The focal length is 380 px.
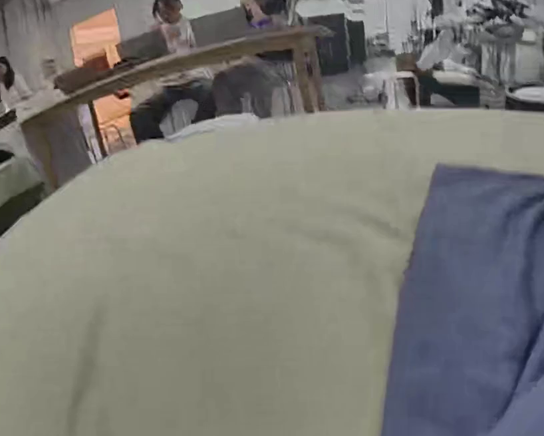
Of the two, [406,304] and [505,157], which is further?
[505,157]

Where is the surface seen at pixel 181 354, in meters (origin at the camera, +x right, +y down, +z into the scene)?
(-0.063, 0.086, 0.239)

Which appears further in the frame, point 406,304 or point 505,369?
point 406,304

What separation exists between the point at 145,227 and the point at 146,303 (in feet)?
0.592

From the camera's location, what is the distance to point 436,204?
1.126 ft

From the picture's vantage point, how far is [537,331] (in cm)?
17.9

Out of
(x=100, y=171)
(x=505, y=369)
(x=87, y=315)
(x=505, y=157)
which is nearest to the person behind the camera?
(x=505, y=369)

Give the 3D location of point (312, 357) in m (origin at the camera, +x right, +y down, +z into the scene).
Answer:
(0.022, 0.080, 0.209)

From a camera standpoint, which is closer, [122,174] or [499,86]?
[122,174]

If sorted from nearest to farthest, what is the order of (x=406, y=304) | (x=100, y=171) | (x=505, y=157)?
(x=406, y=304) < (x=505, y=157) < (x=100, y=171)

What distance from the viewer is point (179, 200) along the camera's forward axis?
0.533 metres

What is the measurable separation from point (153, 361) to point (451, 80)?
3582mm

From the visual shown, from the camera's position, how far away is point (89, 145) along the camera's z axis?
263.3 centimetres

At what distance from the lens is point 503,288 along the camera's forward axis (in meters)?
0.217

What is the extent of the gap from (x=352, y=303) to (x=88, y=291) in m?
0.267

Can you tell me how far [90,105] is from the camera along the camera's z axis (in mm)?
2509

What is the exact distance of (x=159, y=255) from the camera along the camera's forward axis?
1.266ft

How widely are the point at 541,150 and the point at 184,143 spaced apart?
77.1 centimetres

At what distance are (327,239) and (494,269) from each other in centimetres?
14.8

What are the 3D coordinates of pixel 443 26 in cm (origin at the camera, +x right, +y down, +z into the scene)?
(138.5, -184.5, 302.1)

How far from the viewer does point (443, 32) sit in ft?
10.091

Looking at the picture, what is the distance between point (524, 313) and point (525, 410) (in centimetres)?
7.9

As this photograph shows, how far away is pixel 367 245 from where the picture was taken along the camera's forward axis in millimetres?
314
